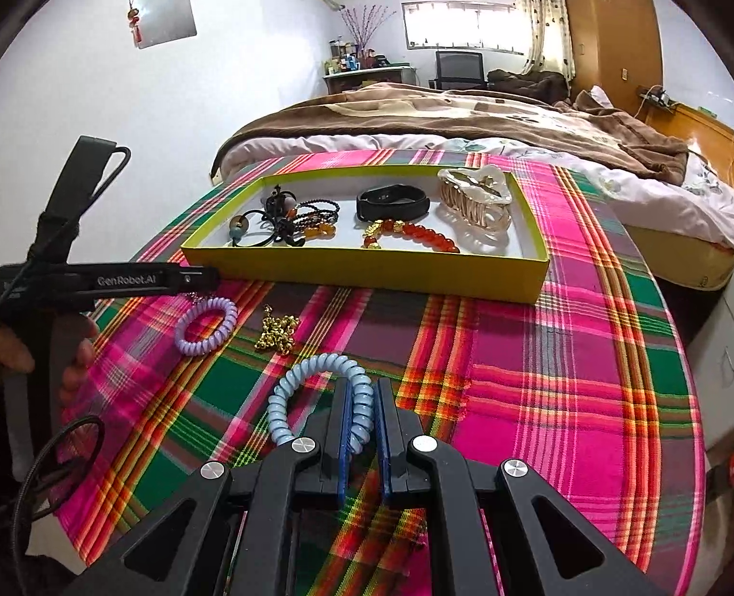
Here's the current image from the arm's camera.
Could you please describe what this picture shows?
A gripper holds a coiled hair tie over a table with a colourful plaid cloth, where a shallow box of bracelets and other accessories sits, with a bed in the background.
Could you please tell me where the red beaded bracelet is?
In the shallow yellow-green box
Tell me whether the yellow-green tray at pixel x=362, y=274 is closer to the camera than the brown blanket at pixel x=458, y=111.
yes
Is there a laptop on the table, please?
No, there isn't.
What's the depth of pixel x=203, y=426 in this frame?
134 mm
